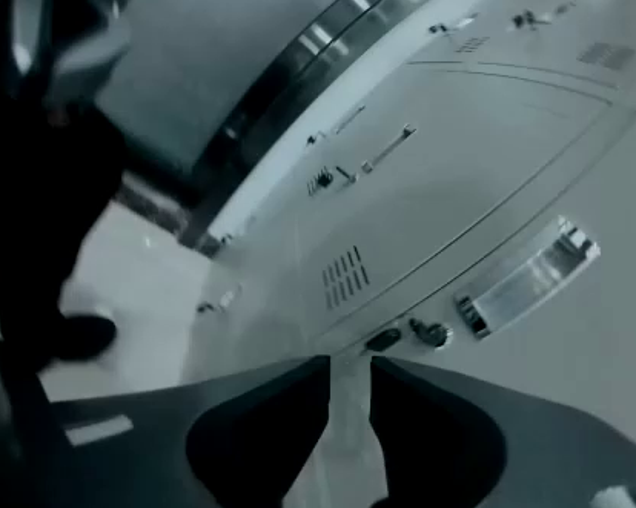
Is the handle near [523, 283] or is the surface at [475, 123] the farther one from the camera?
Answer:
The surface at [475, 123].
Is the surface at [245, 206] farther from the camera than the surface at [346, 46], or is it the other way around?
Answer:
The surface at [245, 206].
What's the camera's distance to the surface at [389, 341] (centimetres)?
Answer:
Approximately 21.4 centimetres.
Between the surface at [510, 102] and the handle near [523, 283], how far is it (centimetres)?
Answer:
Approximately 25.4 centimetres.
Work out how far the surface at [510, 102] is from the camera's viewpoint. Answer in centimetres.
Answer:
Approximately 20.9 centimetres.
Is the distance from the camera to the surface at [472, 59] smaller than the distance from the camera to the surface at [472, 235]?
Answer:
No.
